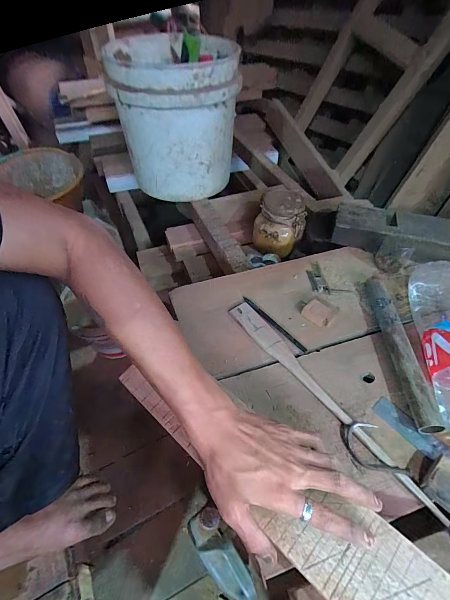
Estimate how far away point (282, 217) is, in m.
0.666
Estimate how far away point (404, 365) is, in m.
0.440
